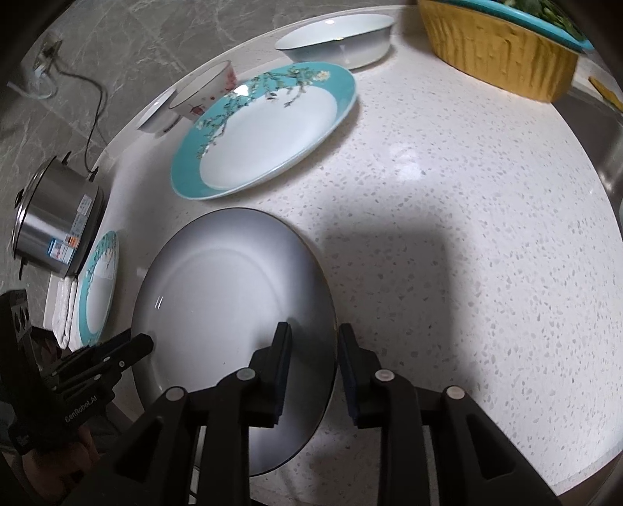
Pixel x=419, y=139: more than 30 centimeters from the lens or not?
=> No
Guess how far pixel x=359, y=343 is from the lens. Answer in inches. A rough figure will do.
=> 5 inches
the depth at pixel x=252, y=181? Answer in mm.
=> 163 millimeters
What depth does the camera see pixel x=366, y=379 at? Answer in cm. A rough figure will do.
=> 8 centimeters
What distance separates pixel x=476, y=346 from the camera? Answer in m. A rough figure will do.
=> 0.10 meters
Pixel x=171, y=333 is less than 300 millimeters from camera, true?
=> Yes
